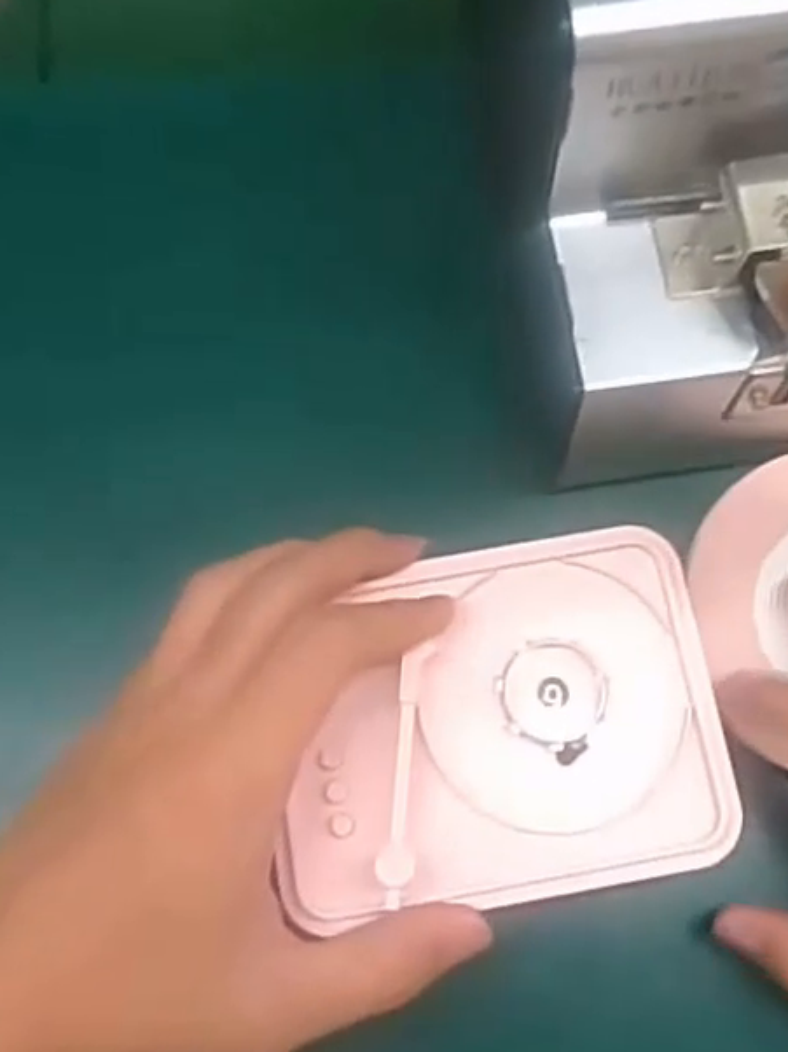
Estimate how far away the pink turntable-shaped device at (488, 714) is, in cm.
30.5
